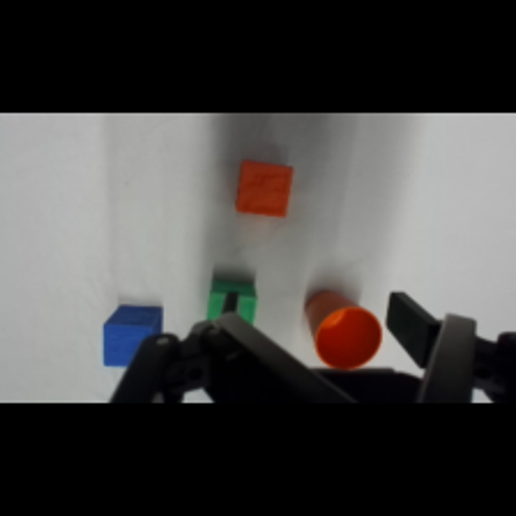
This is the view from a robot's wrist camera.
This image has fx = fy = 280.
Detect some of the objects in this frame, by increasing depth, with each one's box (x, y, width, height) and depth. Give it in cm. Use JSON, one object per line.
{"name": "red cube", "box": [237, 161, 56, 56], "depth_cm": 29.6}
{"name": "blue cube", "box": [104, 306, 60, 60], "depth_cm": 32.0}
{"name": "green cube", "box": [207, 281, 51, 44], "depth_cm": 32.6}
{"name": "orange cup", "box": [306, 290, 76, 81], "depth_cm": 36.6}

